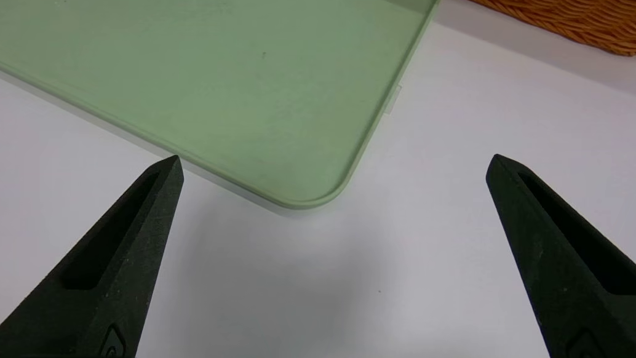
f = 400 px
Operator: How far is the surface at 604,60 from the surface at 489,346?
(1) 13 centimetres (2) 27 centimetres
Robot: (2)
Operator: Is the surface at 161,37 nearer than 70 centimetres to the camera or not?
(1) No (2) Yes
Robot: (2)
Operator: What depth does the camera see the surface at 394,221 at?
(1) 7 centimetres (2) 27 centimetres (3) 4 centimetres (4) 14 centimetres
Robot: (2)
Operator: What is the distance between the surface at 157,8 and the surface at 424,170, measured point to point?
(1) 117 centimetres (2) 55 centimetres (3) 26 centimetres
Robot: (3)
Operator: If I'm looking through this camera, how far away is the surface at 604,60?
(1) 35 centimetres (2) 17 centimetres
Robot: (1)
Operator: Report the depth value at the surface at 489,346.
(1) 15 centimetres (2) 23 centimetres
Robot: (2)
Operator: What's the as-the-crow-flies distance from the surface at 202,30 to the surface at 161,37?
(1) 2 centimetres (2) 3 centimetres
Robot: (2)
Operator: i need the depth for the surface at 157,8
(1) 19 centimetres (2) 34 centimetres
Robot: (2)
